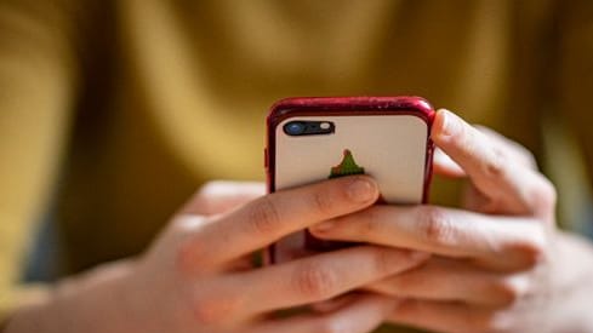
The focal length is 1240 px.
> distance from camera to the spot at pixel (553, 151)?
0.740 metres.
> From the red phone case at (345, 109), how far is the smartphone at (348, 149)?
0.022 metres.
> Depth of the smartphone from the viewer?
0.530 metres.
> I'd like the distance from the camera to the red phone case.
0.516 metres.
> Are the camera and the spot at pixel (38, 329) less than 0.4 metres apart? Write 1 for yes and 0 for no.
0
> the depth at the spot at pixel (169, 21)?
0.696 metres.
